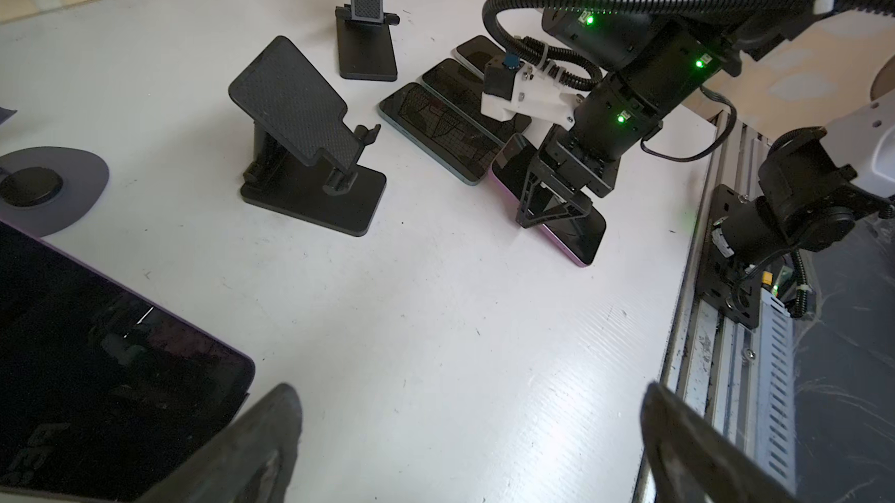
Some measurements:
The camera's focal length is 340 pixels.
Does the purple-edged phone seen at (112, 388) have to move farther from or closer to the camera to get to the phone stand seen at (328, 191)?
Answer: Farther.
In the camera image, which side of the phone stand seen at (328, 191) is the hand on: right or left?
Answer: Right.
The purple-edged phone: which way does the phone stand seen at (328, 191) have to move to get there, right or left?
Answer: Left.
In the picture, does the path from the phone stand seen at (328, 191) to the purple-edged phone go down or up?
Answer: Down.
